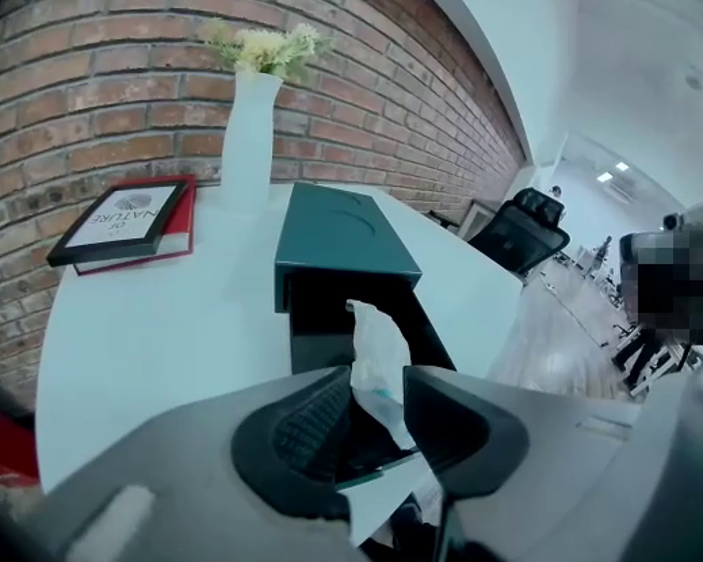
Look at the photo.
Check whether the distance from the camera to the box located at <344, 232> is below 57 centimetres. yes
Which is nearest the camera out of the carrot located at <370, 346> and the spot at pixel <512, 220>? I don't see a carrot.
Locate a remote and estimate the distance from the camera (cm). I can't spot any remote.
